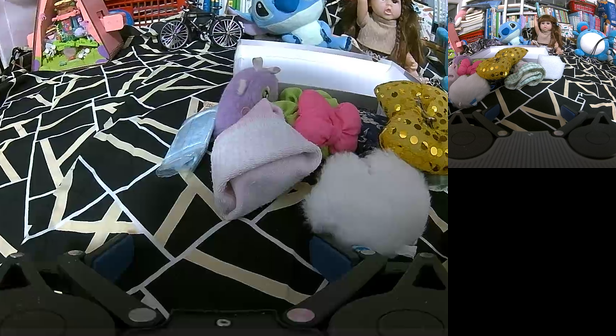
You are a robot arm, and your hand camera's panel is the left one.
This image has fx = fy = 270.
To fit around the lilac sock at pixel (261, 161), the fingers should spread 64 millimetres.
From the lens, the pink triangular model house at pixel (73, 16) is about 398 millimetres away.
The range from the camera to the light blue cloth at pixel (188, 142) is 200 millimetres.
